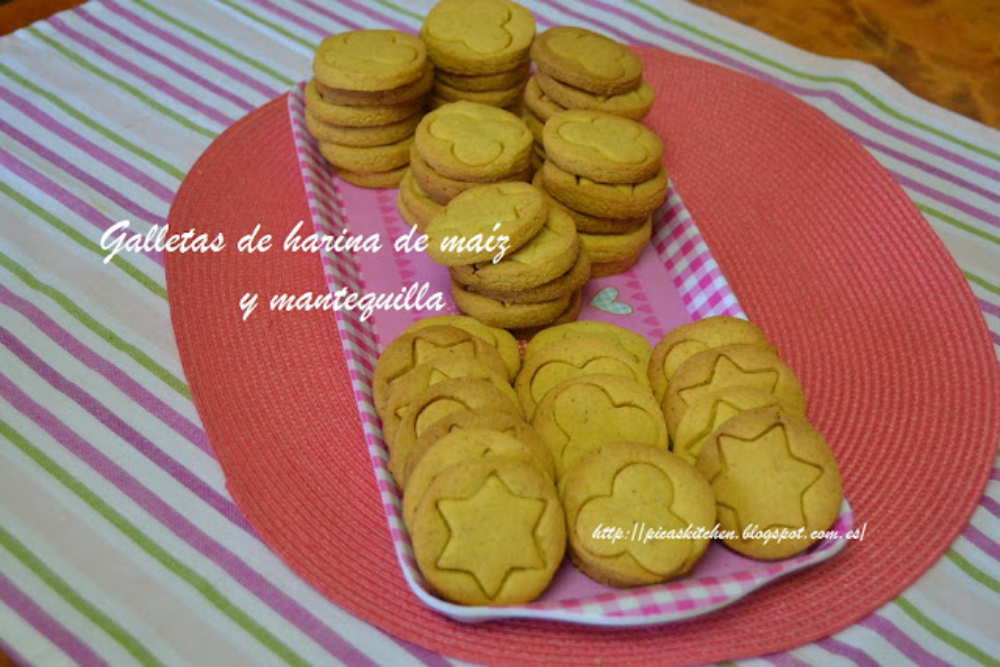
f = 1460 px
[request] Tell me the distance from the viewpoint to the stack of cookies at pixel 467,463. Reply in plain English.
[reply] It's roughly 57.2 cm from the lens.
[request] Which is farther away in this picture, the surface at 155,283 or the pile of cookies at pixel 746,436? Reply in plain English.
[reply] That would be the surface at 155,283.
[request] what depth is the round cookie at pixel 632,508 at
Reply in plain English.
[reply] Somewhere near 57.5 cm.
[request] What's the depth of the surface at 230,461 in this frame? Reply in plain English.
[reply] Roughly 64.3 cm from the viewpoint.
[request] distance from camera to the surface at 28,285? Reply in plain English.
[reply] 74.3 cm from the camera.
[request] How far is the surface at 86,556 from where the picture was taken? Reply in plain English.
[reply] The camera is 61.4 cm from the surface at 86,556.
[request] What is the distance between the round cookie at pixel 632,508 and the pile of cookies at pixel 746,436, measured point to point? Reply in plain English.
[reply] I'd say 6.0 cm.
